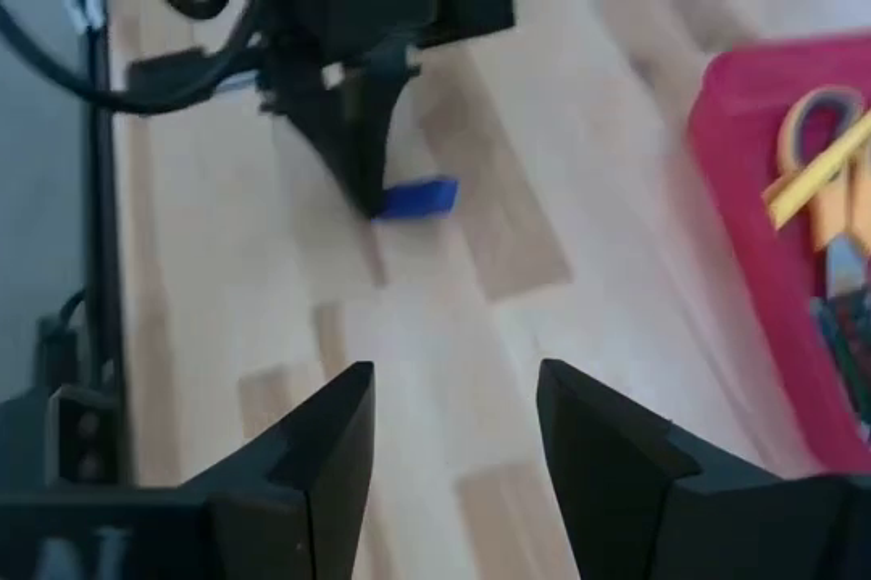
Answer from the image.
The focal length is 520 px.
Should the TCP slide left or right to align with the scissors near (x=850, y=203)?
Right.
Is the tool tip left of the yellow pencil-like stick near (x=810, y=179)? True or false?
True.
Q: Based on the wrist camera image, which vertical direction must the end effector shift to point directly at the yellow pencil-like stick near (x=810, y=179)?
Up.
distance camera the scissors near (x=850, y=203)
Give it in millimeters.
260 millimeters.
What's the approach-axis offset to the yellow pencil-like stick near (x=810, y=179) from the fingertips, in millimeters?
168 millimeters.
